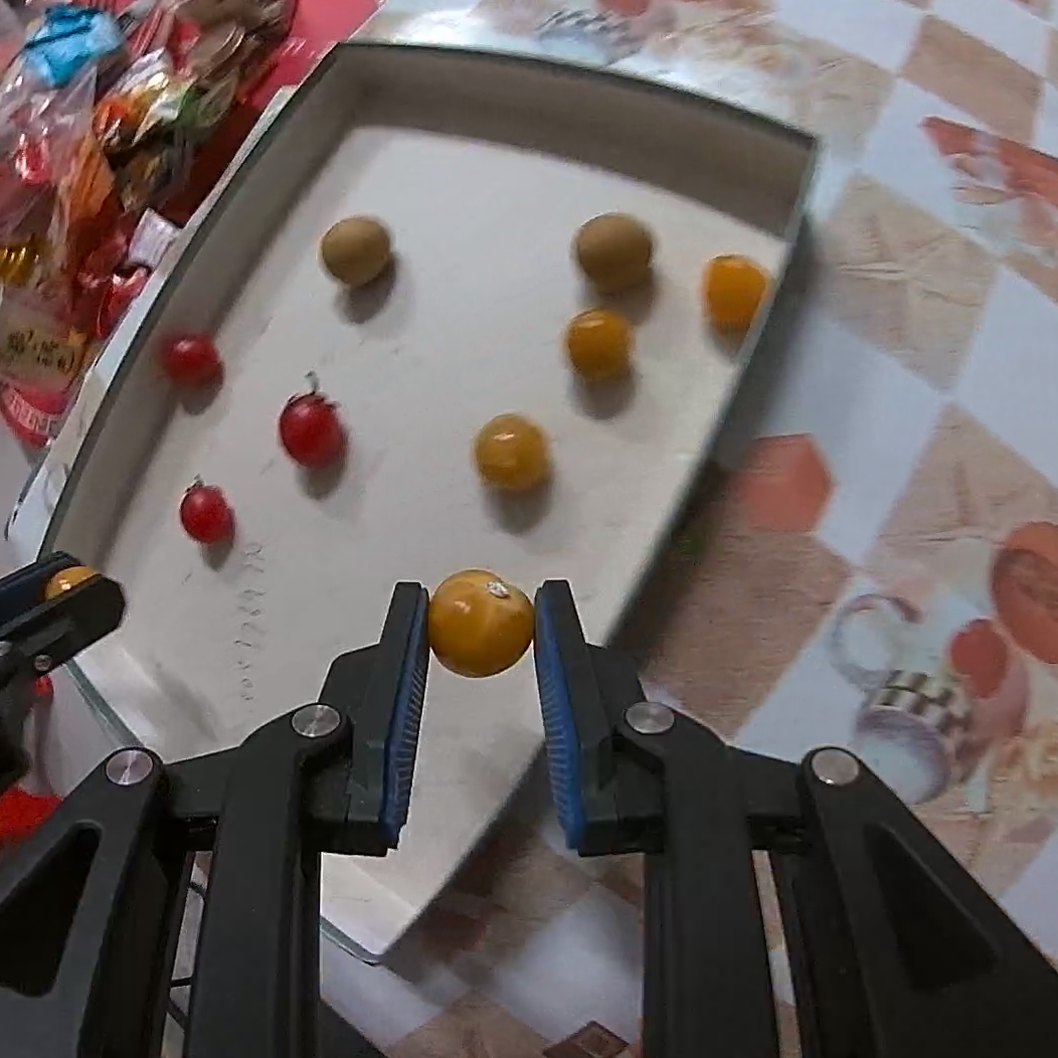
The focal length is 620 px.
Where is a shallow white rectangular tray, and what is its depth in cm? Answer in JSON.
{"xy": [484, 157], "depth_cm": 23.0}
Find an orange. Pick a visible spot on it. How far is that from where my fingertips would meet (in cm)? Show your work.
Where the fingertips would meet: pixel (482, 618), depth: about 12.9 cm
Orange: pixel (479, 621), depth: about 11.1 cm
Forward = object depth - fingertip depth = 11.1 - 12.9 = -1.8 cm
Right of the fingertips: about -0.1 cm
Down from the fingertips: about -0.4 cm
Distance = sqrt(forward^2 + right^2 + down^2) = sqrt((-1.8)^2 + (-0.1)^2 + (-0.4)^2) = 1.8 cm
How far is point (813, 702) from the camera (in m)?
0.154
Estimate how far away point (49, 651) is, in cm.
13.6
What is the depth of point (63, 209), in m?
0.513
